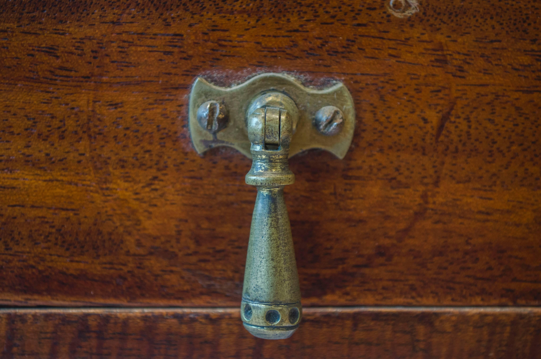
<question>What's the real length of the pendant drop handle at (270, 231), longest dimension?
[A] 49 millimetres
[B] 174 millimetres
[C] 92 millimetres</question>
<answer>[A] 49 millimetres</answer>
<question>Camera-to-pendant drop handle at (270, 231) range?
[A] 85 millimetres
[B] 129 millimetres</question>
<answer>[B] 129 millimetres</answer>
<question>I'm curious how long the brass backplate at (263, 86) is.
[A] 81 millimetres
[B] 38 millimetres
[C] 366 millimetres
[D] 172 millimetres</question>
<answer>[B] 38 millimetres</answer>
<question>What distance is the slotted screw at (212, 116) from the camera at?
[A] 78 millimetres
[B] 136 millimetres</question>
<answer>[B] 136 millimetres</answer>
